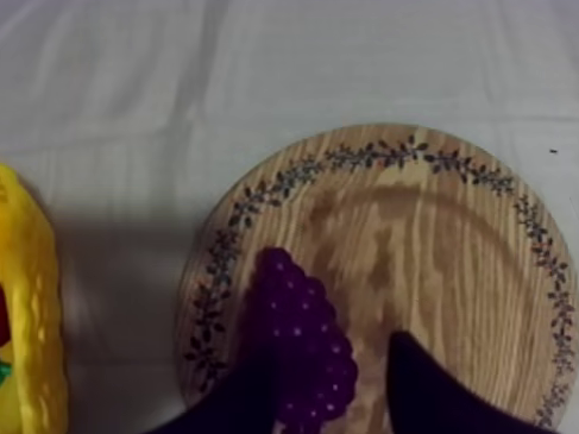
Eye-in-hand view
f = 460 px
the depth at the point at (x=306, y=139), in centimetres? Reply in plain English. The point at (x=306, y=139) has a depth from the camera of 36.7 cm.
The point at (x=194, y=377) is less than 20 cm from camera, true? No
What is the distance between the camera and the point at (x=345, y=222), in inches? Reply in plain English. The estimated depth of the point at (x=345, y=222) from the camera is 13.9 in.
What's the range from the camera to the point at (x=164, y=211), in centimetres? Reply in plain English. Relative to the camera, the point at (x=164, y=211) sits at a depth of 35.5 cm.
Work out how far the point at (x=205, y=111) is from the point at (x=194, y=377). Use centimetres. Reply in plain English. As the crow flies, the point at (x=205, y=111) to the point at (x=194, y=377) is 21.5 cm.
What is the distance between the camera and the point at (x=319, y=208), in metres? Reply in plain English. Seen from the camera, the point at (x=319, y=208) lies at a depth of 0.355 m.
